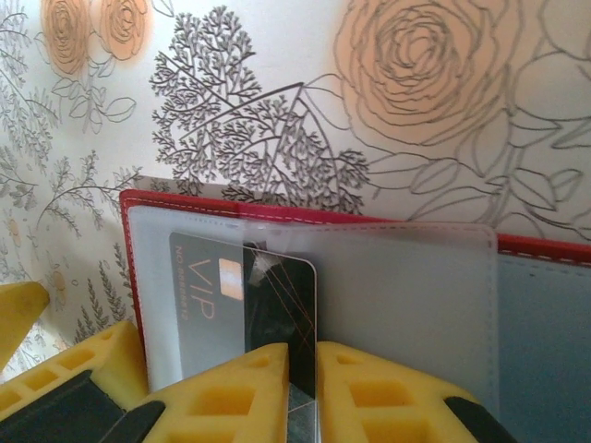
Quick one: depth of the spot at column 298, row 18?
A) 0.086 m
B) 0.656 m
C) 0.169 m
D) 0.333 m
A)
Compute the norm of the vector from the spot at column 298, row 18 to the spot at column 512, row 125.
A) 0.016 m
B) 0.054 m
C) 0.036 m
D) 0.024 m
B)
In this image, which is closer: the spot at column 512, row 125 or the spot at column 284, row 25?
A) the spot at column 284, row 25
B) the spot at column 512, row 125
B)
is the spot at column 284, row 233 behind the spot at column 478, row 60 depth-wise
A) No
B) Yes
B)
